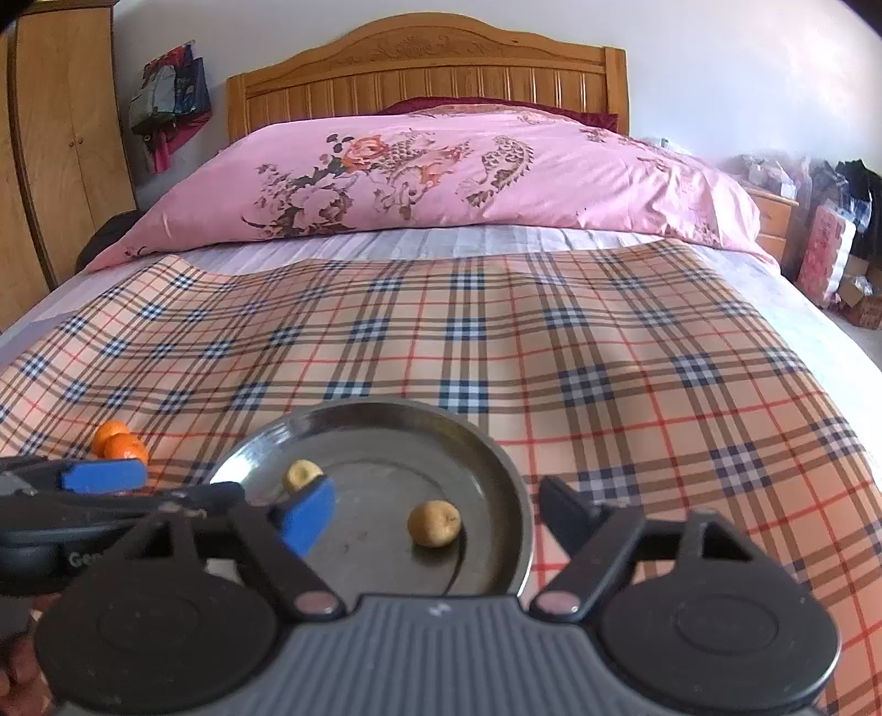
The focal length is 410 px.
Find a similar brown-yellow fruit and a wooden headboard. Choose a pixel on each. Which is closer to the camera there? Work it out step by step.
Similar brown-yellow fruit: pixel (433, 523), depth ≈ 22.3 cm
Wooden headboard: pixel (390, 60), depth ≈ 146.7 cm
Comparison: 22.3 < 146.7
Answer: similar brown-yellow fruit
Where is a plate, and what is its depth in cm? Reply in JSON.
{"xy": [390, 456], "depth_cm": 29.0}
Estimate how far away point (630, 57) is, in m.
1.33
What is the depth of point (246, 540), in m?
0.07
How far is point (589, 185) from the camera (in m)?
0.74
